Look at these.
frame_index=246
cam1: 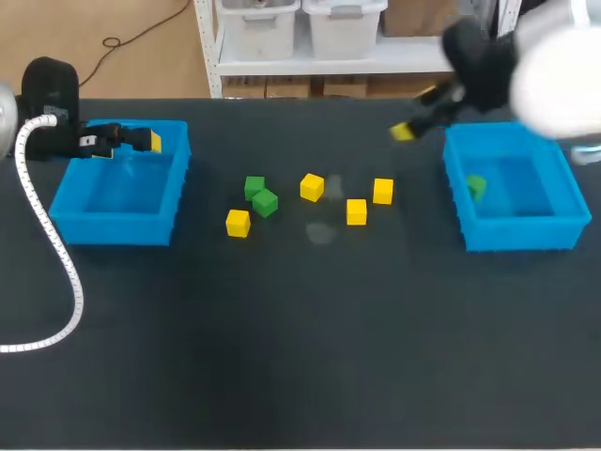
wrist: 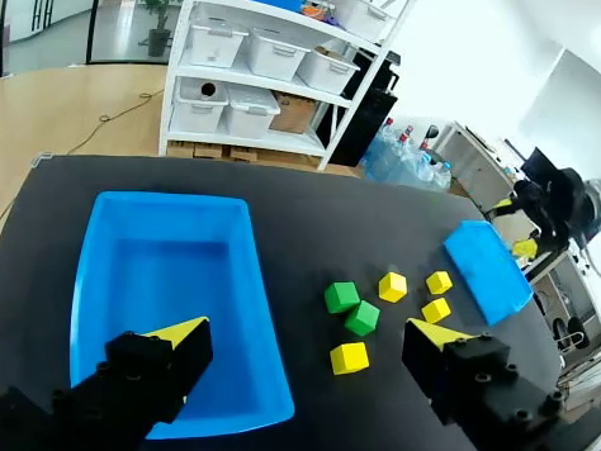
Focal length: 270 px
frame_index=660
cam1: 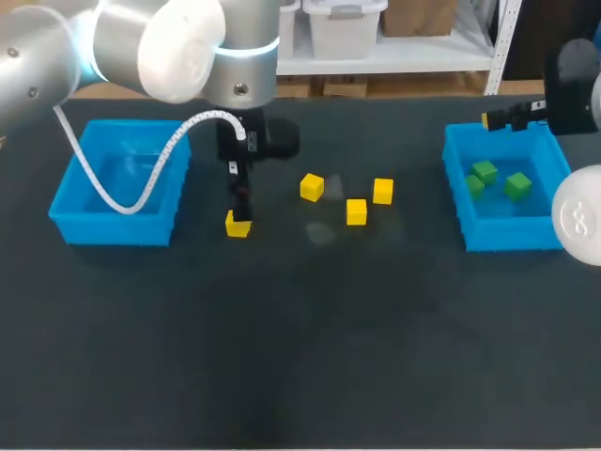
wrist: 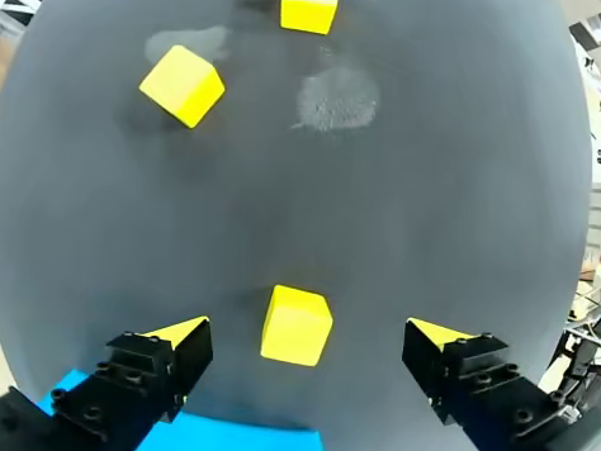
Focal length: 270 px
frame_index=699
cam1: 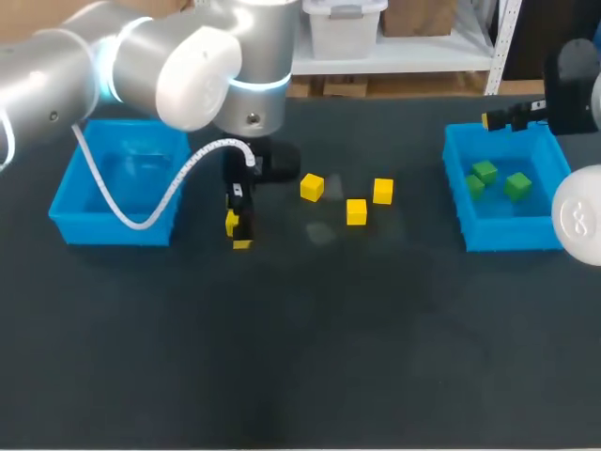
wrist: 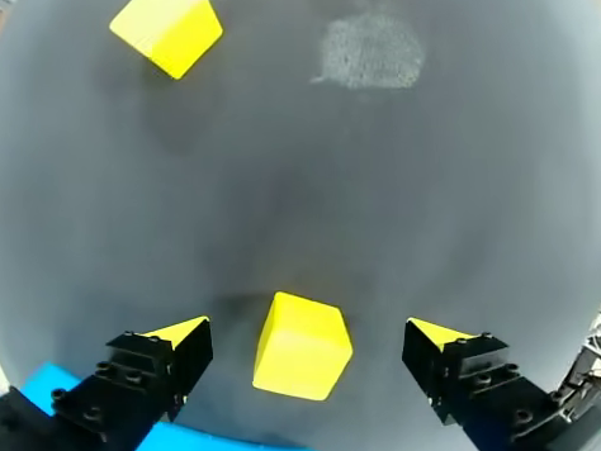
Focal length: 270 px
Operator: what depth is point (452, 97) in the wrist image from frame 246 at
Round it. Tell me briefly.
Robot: 2.2 m.
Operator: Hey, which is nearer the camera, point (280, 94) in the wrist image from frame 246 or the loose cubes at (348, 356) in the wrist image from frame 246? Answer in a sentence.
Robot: That's the loose cubes at (348, 356) in the wrist image from frame 246.
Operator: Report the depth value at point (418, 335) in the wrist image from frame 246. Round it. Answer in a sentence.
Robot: Its depth is about 0.1 m.
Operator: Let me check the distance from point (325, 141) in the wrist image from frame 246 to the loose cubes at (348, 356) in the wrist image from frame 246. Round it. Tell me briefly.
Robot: 1.8 m
